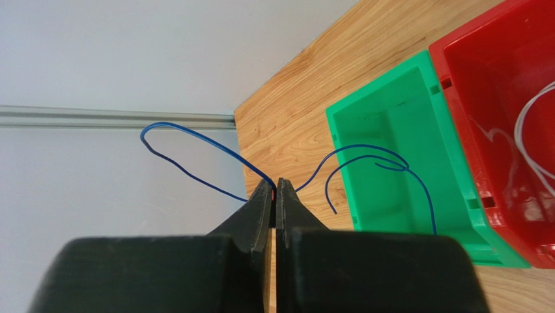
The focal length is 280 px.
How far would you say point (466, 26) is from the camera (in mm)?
195

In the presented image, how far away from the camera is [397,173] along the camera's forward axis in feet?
1.059

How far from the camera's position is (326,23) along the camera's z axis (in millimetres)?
404

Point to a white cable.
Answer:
(531, 144)

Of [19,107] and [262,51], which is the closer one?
[262,51]

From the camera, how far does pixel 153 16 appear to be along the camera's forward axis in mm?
334

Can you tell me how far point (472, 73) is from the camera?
226 millimetres

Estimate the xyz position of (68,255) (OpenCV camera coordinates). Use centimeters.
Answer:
(-2.5, 1.2, 3.4)

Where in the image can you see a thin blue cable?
[365, 146]

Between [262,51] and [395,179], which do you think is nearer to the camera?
[395,179]

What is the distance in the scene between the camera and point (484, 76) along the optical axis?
0.782 ft

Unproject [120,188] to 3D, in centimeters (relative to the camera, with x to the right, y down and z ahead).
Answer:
(-31.0, 6.9, 56.5)

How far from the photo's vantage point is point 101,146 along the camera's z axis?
1.851ft

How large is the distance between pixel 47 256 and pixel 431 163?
0.613m

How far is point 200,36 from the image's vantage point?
1.263 feet

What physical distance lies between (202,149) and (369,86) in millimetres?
488

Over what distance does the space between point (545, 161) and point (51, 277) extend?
1.002 ft

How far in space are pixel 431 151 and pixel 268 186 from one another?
234 mm

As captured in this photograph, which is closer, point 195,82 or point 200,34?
point 200,34
